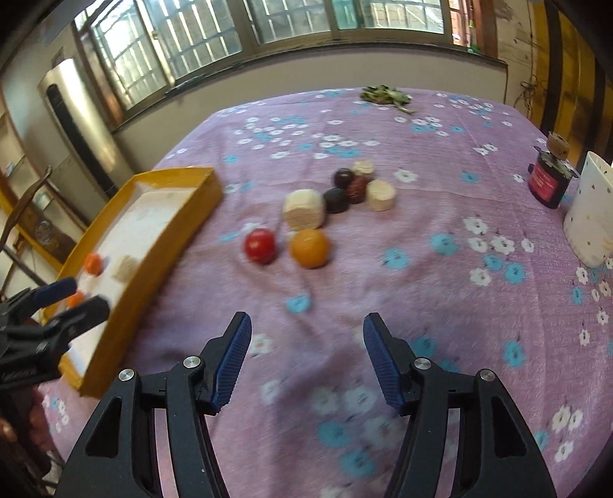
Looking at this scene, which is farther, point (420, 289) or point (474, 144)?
point (474, 144)

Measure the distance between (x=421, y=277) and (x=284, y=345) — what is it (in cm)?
11.7

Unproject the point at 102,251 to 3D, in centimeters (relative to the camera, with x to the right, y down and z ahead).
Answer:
(-34.4, -0.8, 29.1)

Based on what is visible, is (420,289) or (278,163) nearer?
(420,289)

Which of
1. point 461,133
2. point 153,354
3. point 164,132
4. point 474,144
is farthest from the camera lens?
point 164,132

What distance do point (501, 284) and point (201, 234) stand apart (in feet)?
1.016

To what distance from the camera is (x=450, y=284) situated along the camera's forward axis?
6.23 inches

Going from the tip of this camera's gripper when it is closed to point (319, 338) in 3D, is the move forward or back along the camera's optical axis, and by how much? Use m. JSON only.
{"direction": "forward", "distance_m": 0.029}

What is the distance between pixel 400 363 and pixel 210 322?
161 millimetres

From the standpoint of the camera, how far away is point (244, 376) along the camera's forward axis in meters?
0.151

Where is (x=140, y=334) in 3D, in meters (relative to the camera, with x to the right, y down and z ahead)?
(-0.169, 0.081, 0.189)

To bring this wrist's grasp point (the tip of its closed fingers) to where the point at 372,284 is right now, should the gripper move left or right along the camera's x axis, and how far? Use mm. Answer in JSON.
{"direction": "right", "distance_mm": 51}

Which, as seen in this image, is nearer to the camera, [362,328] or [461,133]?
[362,328]

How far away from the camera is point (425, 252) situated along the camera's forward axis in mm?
180

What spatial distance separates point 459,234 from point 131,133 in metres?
2.128

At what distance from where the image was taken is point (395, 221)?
0.675 feet

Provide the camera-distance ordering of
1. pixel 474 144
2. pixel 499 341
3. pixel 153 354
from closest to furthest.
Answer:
1. pixel 499 341
2. pixel 153 354
3. pixel 474 144

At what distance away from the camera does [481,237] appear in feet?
0.574

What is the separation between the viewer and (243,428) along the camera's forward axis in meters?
0.127

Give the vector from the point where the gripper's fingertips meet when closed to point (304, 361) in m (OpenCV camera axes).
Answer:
(-0.001, 0.036, 0.021)

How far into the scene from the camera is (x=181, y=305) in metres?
0.202

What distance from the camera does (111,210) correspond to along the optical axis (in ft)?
1.023

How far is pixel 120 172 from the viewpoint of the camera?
1.333 m

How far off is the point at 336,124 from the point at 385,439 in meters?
0.422

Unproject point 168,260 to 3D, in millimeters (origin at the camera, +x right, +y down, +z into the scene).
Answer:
(-147, 5, 224)

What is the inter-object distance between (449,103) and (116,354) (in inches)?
27.68

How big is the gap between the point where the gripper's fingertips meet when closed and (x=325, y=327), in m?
0.039
